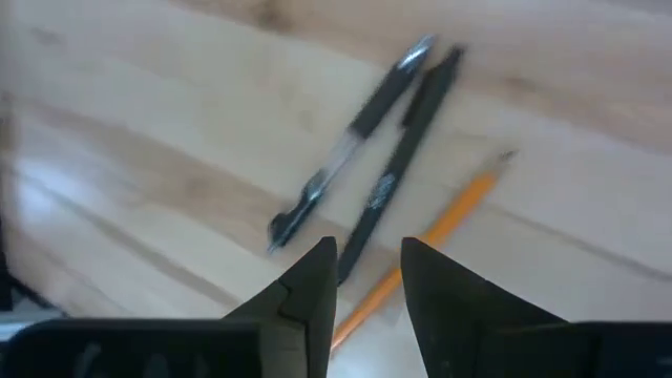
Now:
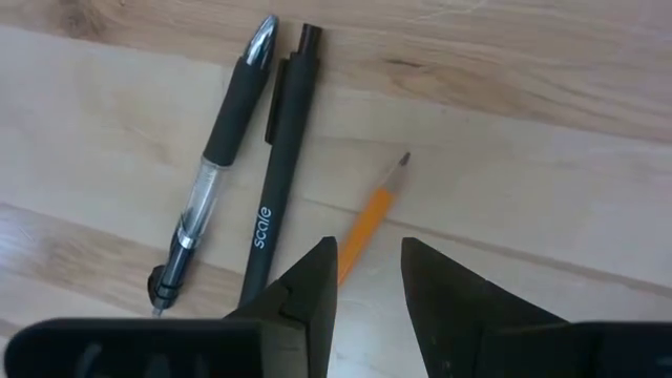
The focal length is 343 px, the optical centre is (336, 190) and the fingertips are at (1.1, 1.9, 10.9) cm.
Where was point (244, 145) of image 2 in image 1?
[380, 127]
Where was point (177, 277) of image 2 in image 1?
[297, 223]
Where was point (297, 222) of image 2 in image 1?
[408, 193]
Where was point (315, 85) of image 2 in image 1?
[449, 90]
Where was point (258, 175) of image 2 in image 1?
[387, 151]
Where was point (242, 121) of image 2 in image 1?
[387, 108]
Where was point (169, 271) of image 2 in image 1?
[294, 217]
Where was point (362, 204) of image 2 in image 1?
[465, 186]
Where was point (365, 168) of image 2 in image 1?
[471, 158]
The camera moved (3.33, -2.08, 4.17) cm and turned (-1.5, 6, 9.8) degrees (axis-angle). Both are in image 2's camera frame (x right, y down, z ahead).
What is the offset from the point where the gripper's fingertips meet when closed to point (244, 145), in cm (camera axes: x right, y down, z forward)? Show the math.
Same point in image 1: (380, 127)
Lens distortion: small
Corrected for the turn = (380, 127) rotated by (1.5, -6, -9.8) degrees = (332, 115)
Disparity in x = 332 - 244 = 88 px
Pixels from centre = 332 - 336 = -4 px
Depth = (focal length * move right - pixels from centre * move ahead) / disparity = (343 * 3.33 - (-4) * 4.17) / 88 = (1142.19 - (-16.68)) / 88 = 1158.87 / 88 = 13.2 cm
Right of the camera = (x - centre x) * depth / focal length = (244 - 336) * 13.2 / 343 = -3.5 cm
Down from the camera = (y - centre y) * depth / focal length = (145 - 190) * 13.2 / 343 = -1.7 cm
From the fingertips = (right, down, depth) - fingertips = (-3.5, -1.7, 13.2) - (1.1, 1.9, 10.9) = (-4.6, -3.6, 2.3) cm
Between the fingers? no
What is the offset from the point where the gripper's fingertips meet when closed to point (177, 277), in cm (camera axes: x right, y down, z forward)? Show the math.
Same point in image 1: (297, 223)
Lens distortion: small
Corrected for the turn = (297, 223) rotated by (1.5, -6, -9.8) degrees = (266, 224)
Disparity in x = 266 - 177 = 89 px
Pixels from centre = 266 - 336 = -70 px
Depth = (focal length * move right - pixels from centre * move ahead) / disparity = (343 * 3.33 - (-70) * 4.17) / 89 = (1142.19 - (-291.9)) / 89 = 1434.09 / 89 = 16.1 cm
Right of the camera = (x - centre x) * depth / focal length = (177 - 336) * 16.1 / 343 = -7.5 cm
Down from the camera = (y - centre y) * depth / focal length = (277 - 190) * 16.1 / 343 = 4.1 cm
From the fingertips = (right, down, depth) - fingertips = (-7.5, 4.1, 16.1) - (1.1, 1.9, 10.9) = (-8.6, 2.2, 5.2) cm
Between the fingers? no
